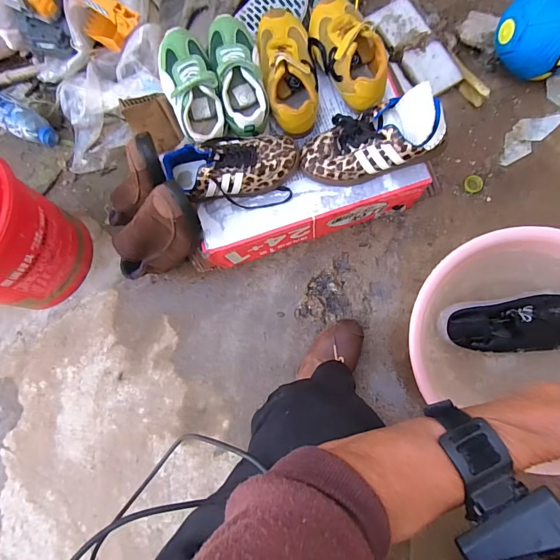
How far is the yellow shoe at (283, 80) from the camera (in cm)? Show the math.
Edge pixels: (274, 9), (302, 135)
Real size across the view: about 21.6 cm
Size in pixels = sqrt((302 - 274)^2 + (135 - 9)^2) = 129 px
Focal length: about 380 px
Distance from the camera = focal length * real size / size in pixels = 380 * 21.6 / 129 = 63.6 cm
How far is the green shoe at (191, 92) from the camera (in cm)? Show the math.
Edge pixels: (167, 30), (217, 138)
Real size across the view: about 19.4 cm
Size in pixels = sqrt((217 - 167)^2 + (138 - 30)^2) = 119 px
Distance from the camera = focal length * real size / size in pixels = 380 * 19.4 / 119 = 61.9 cm
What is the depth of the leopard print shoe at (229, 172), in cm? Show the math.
Edge pixels: (165, 177), (298, 160)
Real size across the view: about 21.8 cm
Size in pixels = sqrt((298 - 165)^2 + (177 - 160)^2) = 134 px
Distance from the camera = focal length * real size / size in pixels = 380 * 21.8 / 134 = 61.8 cm
